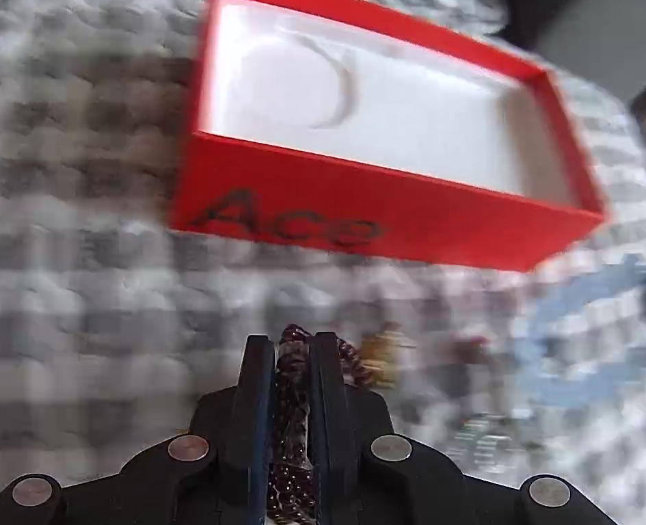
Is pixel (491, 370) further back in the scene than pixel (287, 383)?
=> Yes.
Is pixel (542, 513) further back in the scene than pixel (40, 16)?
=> No.
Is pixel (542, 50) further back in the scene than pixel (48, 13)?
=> Yes.
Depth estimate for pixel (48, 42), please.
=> Roughly 7.7 in.
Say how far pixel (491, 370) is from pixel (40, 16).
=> Roughly 10.7 in.
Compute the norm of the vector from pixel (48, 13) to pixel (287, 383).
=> Roughly 8.4 in.
